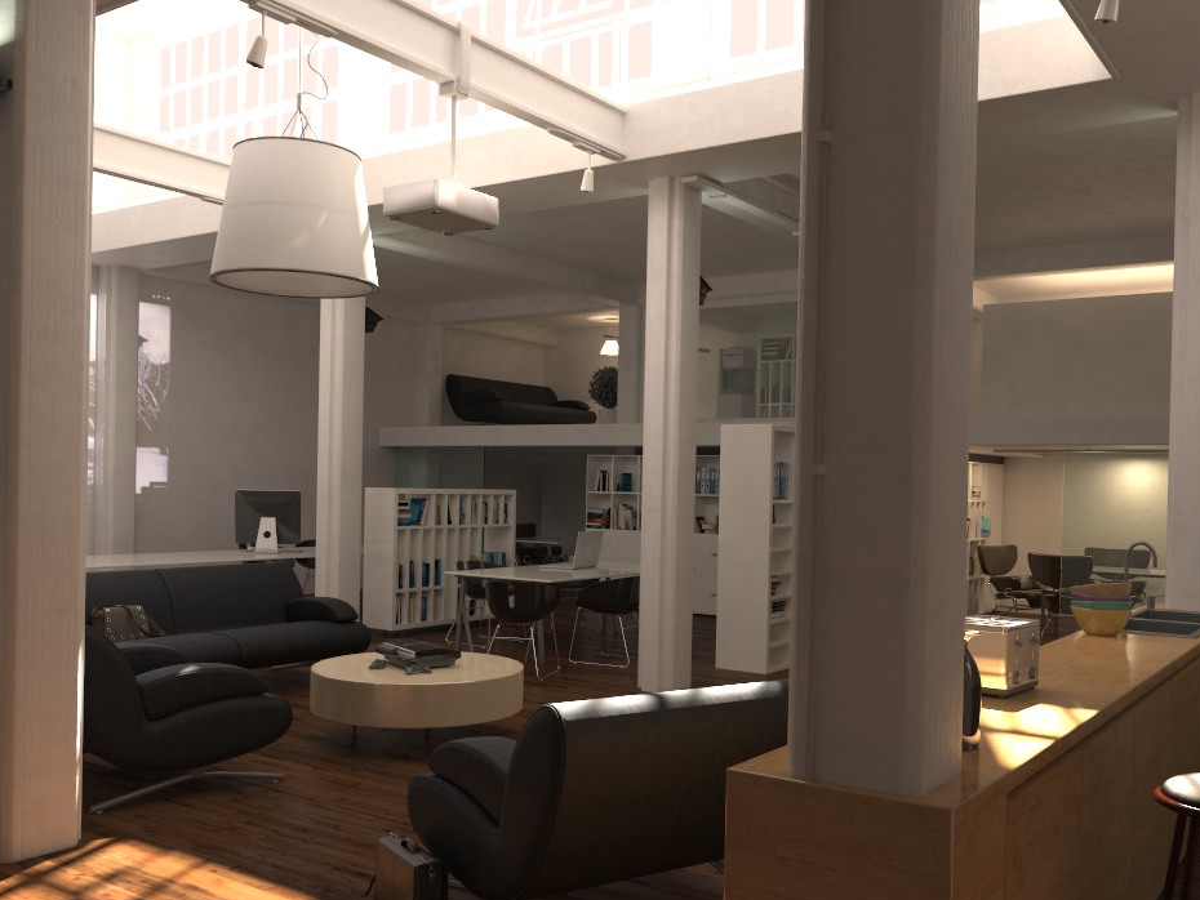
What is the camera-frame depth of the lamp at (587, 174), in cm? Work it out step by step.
Edges: (588, 152), (588, 192)
True size parallel to the image plane ≈ 35.6 cm
Size in pixels = 192 - 152 = 40 px
Focal length ≈ 1140 px
Depth = focal length × true size / size in pixels = 1140 × 35.6 / 40 = 1014.6 cm
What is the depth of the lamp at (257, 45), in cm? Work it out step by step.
Edges: (265, 15), (249, 65)
True size parallel to the image plane ≈ 33.8 cm
Size in pixels = √((265 - 249)² + (65 - 15)²) = 52 px
Depth = focal length × true size / size in pixels = 1140 × 33.8 / 52 = 741.0 cm
